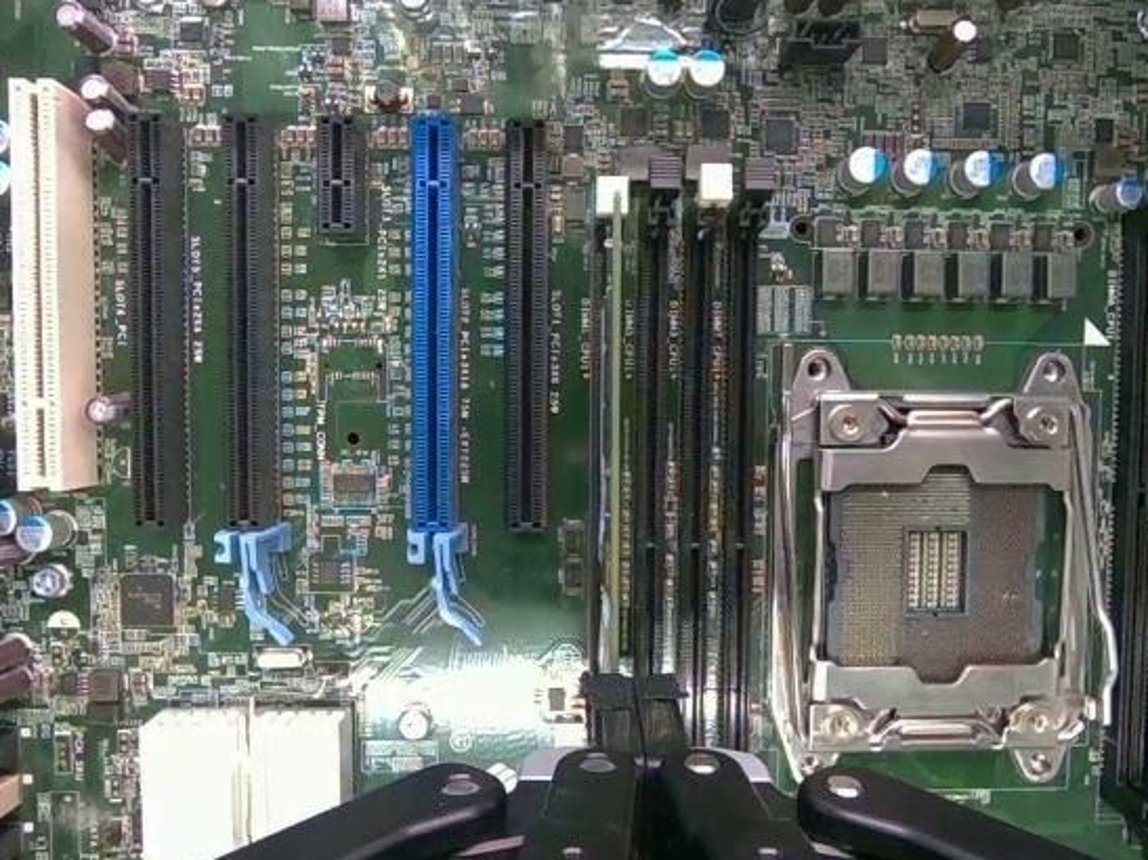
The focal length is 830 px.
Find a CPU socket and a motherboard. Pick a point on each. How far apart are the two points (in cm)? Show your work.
CPU socket: pixel (947, 559), depth ≈ 19.3 cm
Motherboard: pixel (349, 368), depth ≈ 18.9 cm
Gap in the image plane ≈ 14.6 cm
Depth gap = 19.3 - 18.9 = 0.4 cm
Straight-line distance = sqrt(gap in the image plane^2 + depth gap^2) = sqrt(14.6^2 + 0.4^2) = 14.6 cm
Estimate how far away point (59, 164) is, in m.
0.17
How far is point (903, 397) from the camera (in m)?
0.19
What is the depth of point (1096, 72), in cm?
19.2
